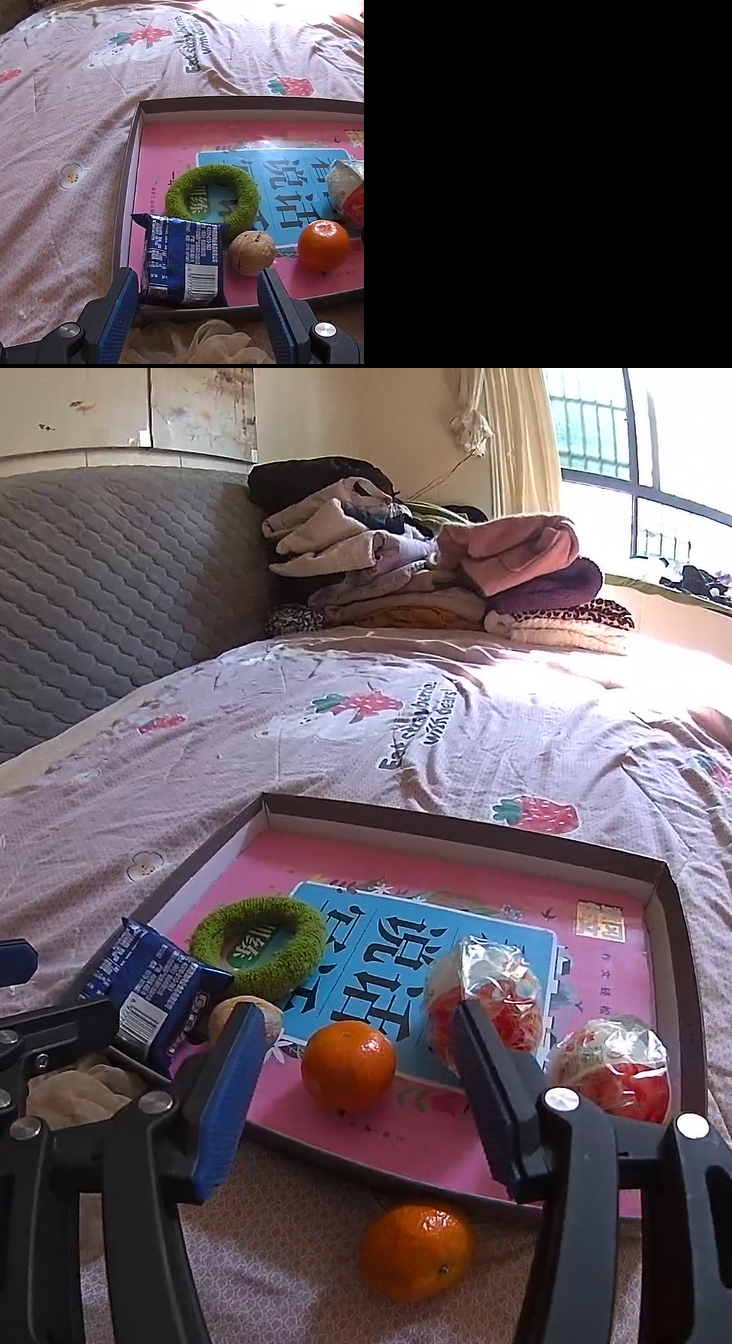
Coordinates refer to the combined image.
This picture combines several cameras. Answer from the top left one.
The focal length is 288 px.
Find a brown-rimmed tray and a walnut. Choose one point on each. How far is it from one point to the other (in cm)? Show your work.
Brown-rimmed tray: pixel (252, 103), depth: about 30.7 cm
Walnut: pixel (252, 253), depth: about 18.6 cm
Gap in the image plane: about 14.6 cm
Depth gap = 30.7 - 18.6 = 12.1 cm
Total distance = sqrt(gap in the image plane^2 + depth gap^2) = sqrt(14.6^2 + 12.1^2) = 19.0 cm
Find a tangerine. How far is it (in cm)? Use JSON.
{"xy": [324, 244], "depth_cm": 18.6}
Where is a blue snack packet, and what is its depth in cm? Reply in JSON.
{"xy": [182, 267], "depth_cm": 16.8}
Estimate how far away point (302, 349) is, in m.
0.070
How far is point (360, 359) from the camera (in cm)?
6.4
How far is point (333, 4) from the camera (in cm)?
68.2
